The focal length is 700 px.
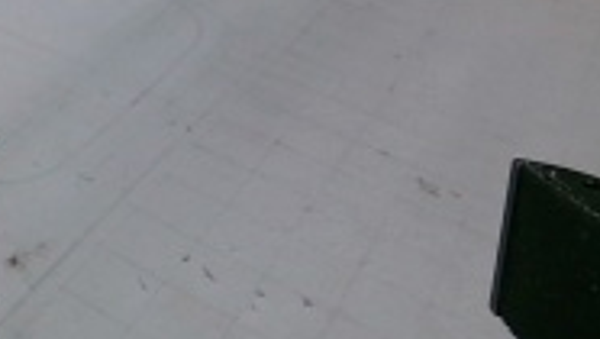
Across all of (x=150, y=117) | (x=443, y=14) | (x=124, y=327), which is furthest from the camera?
(x=443, y=14)

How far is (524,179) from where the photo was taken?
10.0cm

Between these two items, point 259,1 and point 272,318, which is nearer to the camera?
point 272,318

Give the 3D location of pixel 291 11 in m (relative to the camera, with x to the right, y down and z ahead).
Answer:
(-0.005, -0.077, 0.343)

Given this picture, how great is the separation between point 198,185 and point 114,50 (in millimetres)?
87

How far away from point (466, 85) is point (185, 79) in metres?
0.12

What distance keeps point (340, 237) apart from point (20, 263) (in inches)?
4.10

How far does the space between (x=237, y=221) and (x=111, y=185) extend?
0.147ft

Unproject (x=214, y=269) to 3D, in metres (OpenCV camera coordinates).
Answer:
(-0.027, 0.031, 0.218)

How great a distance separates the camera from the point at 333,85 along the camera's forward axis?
304mm

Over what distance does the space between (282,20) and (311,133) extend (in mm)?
82

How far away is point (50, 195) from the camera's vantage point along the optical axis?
22.5 cm

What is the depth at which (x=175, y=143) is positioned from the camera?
0.843 ft

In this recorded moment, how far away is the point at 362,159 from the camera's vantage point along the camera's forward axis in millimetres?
272

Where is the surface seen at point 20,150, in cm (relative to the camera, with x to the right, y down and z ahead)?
(-10.0, -0.7, 23.8)

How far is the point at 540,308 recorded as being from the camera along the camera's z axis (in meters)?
0.10

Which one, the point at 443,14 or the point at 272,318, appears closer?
the point at 272,318

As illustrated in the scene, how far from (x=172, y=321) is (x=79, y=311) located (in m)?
0.03

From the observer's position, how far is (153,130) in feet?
0.85

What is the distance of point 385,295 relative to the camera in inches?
8.87

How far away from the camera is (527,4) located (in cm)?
39.2

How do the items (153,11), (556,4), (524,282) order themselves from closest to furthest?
(524,282) < (153,11) < (556,4)
